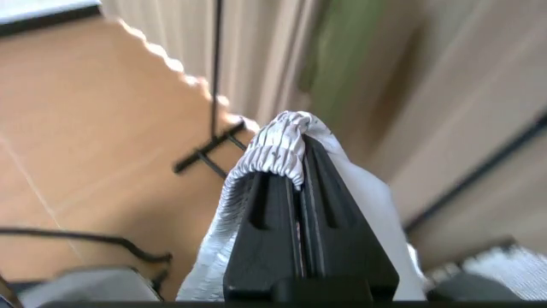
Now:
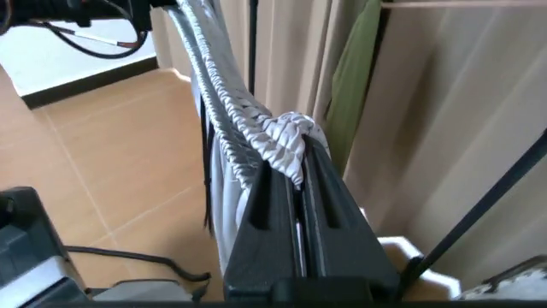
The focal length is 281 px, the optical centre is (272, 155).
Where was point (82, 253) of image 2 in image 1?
[15, 235]
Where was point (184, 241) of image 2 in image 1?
[140, 218]
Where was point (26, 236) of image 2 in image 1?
out of view
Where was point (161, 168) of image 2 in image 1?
[110, 136]
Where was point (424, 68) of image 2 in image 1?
[412, 37]
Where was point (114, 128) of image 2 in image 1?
[49, 87]
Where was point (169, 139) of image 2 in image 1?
[119, 102]
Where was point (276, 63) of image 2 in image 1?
[247, 21]
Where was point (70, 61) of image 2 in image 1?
out of view
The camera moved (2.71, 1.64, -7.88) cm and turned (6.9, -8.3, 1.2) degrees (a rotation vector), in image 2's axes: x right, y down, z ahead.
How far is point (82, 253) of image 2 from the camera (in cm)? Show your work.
Match in image 1: (15, 235)
Lens distortion: small
Without the rotation = (15, 235) rotated by (-6.9, 8.3, -1.2) degrees = (75, 266)
Parallax in y = 266 − 253 = 13 px
Pixels from centre = 266 − 155 = 111 px
Depth = (focal length × move down − pixels from centre × move ahead) ÷ parallax = (281 × 1.64 − 111 × (-7.88)) ÷ 13 = (460.84 − (-874.68)) ÷ 13 = 1335.52 ÷ 13 = 102.7 cm
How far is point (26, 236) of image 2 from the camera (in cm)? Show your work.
Match in image 1: out of view, so can't triangulate
Depth ≈ 51.9 cm
